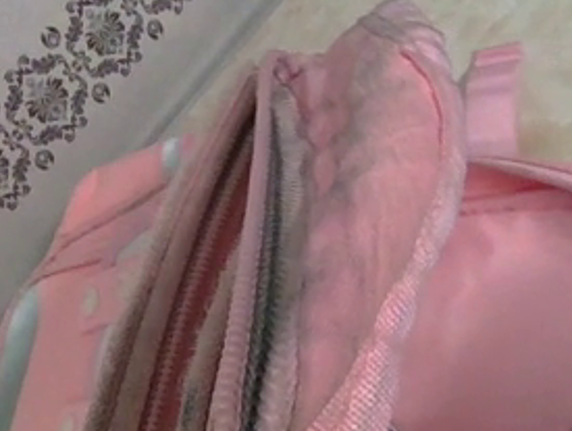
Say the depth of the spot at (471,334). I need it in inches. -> I'd estimate 14.7 inches.
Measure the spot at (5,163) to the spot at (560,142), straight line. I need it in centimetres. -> It's about 33.1 centimetres.
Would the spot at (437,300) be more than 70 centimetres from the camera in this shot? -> no
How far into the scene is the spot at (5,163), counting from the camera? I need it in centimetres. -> Maybe 51.4 centimetres.
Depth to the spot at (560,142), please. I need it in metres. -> The spot at (560,142) sits about 0.441 metres away.
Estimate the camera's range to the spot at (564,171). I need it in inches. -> I'd estimate 14.6 inches.
